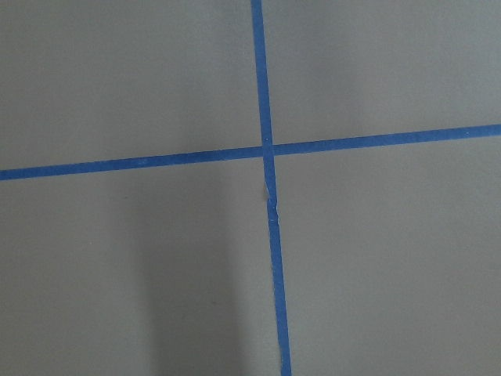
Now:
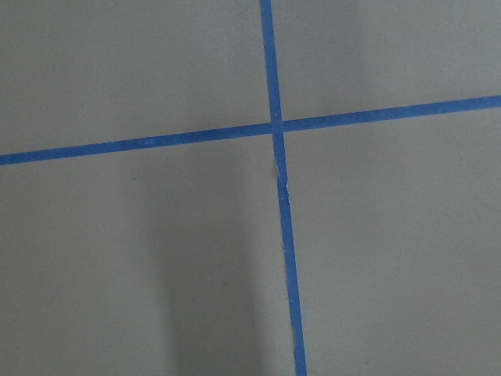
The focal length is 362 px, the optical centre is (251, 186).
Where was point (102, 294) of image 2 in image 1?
[90, 313]
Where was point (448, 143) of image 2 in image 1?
[430, 170]
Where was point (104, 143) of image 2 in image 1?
[96, 162]
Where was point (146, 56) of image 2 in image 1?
[141, 78]
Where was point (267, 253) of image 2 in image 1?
[256, 273]
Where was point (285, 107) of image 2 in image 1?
[276, 132]
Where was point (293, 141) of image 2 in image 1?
[283, 164]
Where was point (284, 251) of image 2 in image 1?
[273, 271]
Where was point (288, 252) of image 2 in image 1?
[276, 272]
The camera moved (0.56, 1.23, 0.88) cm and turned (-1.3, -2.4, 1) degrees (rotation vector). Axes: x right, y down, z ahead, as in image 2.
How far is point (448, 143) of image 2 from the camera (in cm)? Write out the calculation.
Match in image 1: (430, 170)
Lens distortion: small
Without the rotation = (430, 170) rotated by (1.3, 2.4, -1) degrees = (449, 158)
Shift in y = 158 - 143 = 15 px
Pixels from centre = 158 - 186 = -28 px
Depth = (focal length * move down - pixels from centre * move ahead) / shift = (362 * 1.23 - (-28) * 0.88) / 15 = (445.26 - (-24.64)) / 15 = 469.9 / 15 = 31.3 cm
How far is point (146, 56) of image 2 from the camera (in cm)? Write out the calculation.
Match in image 1: (141, 78)
Lens distortion: small
Without the rotation = (141, 78) rotated by (1.3, 2.4, -1) degrees = (155, 72)
Shift in y = 72 - 56 = 16 px
Pixels from centre = 72 - 186 = -114 px
Depth = (focal length * move down - pixels from centre * move ahead) / shift = (362 * 1.23 - (-114) * 0.88) / 16 = (445.26 - (-100.32)) / 16 = 545.58 / 16 = 34.1 cm
